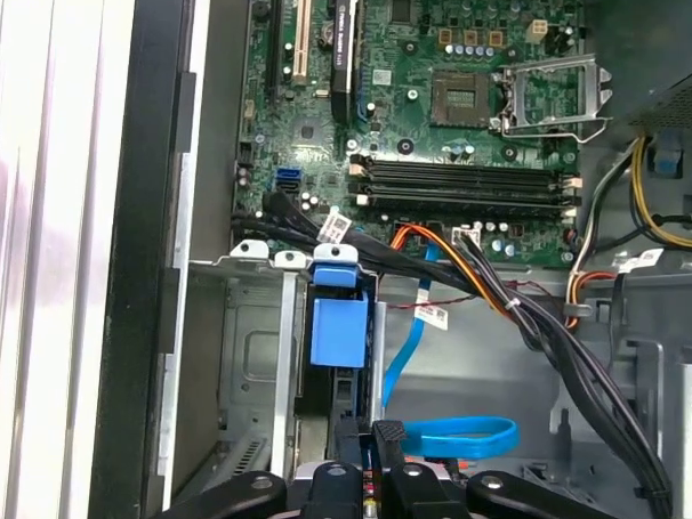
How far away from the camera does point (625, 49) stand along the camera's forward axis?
29.3 cm

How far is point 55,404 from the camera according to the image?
0.325 meters

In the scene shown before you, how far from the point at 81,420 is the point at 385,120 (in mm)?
312

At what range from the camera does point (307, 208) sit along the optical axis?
0.319 metres

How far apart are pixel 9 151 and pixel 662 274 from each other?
44.8 cm

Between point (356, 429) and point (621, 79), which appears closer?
point (356, 429)

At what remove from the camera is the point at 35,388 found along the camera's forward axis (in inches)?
12.82

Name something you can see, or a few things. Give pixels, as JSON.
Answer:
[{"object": "blue flat cable", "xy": [455, 438]}]

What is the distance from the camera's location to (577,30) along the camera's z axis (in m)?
0.335

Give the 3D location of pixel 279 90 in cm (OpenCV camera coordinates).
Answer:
(-4.9, -12.3, 33.0)

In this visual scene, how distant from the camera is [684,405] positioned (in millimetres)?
172

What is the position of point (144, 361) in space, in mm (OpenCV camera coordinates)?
(-72, 36, 159)

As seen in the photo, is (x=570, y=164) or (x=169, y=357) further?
(x=570, y=164)

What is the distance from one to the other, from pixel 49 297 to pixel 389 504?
32.4 centimetres

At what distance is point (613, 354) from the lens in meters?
0.248

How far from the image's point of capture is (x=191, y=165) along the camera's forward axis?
172 mm

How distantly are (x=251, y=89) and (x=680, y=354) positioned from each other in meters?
0.307
